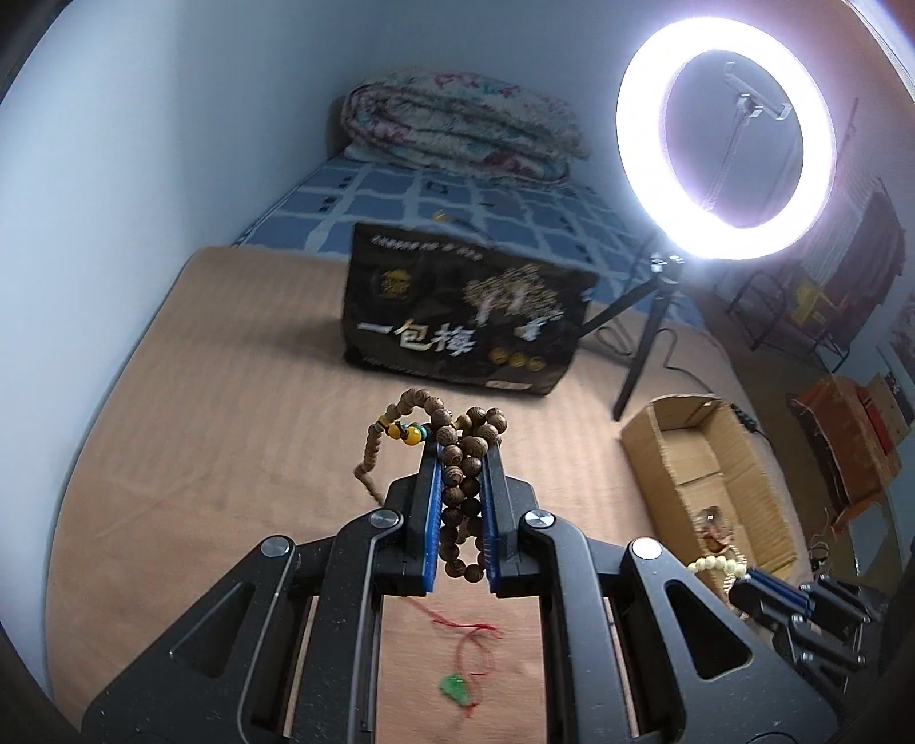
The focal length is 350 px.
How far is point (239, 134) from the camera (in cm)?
41.2
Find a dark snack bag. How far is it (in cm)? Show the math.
Position in the image: (433, 305)
Edges: (346, 290), (579, 331)
Span in the image = sqrt((579 - 346)**2 + (331 - 290)**2) = 237 px
Real span ~ 23.3 cm
Depth = focal length * real span / span in the image = 350 * 23.3 / 237 = 34.4 cm
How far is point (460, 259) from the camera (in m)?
0.307
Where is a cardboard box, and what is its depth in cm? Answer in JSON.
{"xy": [687, 448], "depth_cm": 37.9}
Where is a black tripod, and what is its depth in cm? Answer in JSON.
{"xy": [665, 269], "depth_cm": 33.0}
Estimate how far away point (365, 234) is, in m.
0.289
